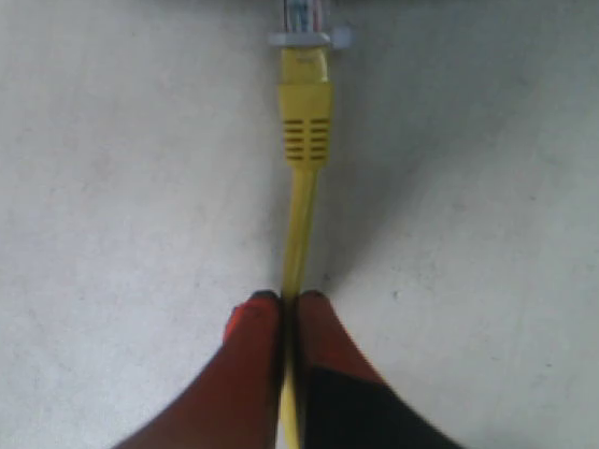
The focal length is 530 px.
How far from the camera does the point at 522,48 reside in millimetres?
121

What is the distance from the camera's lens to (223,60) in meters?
0.12

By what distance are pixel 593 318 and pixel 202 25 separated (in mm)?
122

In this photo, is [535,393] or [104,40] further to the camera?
[535,393]

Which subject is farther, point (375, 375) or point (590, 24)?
point (590, 24)

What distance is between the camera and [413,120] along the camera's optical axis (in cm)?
12.5

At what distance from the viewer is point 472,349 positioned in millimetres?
144

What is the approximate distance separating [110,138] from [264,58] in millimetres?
41

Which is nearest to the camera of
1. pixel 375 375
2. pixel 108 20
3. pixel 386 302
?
pixel 375 375

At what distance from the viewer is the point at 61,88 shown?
12.0cm

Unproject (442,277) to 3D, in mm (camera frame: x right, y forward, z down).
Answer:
(36, 137, 13)

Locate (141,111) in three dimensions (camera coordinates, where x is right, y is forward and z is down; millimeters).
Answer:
(-37, 122, -27)

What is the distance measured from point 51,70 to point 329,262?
0.08 meters

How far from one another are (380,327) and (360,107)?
0.06m

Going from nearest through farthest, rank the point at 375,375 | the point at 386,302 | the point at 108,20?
1. the point at 375,375
2. the point at 108,20
3. the point at 386,302

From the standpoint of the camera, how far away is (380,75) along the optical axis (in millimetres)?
121

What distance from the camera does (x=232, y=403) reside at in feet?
0.24

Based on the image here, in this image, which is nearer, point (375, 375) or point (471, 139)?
point (375, 375)

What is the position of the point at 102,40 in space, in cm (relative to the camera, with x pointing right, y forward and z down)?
(-4.4, 11.7, -4.2)

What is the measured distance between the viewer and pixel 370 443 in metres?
0.07

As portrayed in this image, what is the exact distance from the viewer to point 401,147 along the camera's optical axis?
0.13 metres

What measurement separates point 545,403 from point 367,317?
55 mm

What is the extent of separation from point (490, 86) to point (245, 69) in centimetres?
5.7
